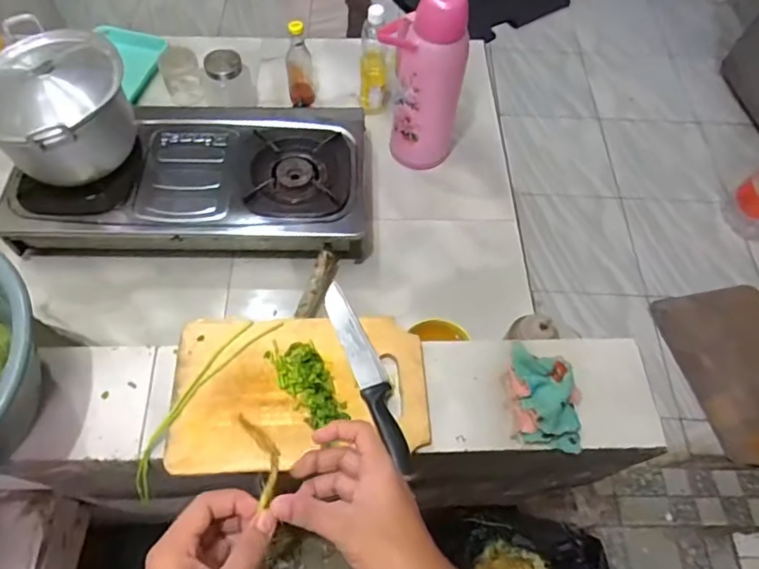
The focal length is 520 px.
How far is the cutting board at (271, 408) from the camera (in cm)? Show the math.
Edge pixels: (173, 400), (428, 397)
Physical span across the view ≈ 30.3 cm
Apparent span = √((428 - 173)² + (400 - 397)²) = 255 px
Depth = focal length × physical span / apparent span = 520 × 30.3 / 255 = 61.8 cm
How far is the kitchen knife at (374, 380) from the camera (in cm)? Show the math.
Edge pixels: (332, 282), (412, 475)
Physical span across the view ≈ 24.7 cm
Apparent span = √((412 - 332)² + (475 - 282)²) = 209 px
Depth = focal length × physical span / apparent span = 520 × 24.7 / 209 = 61.5 cm
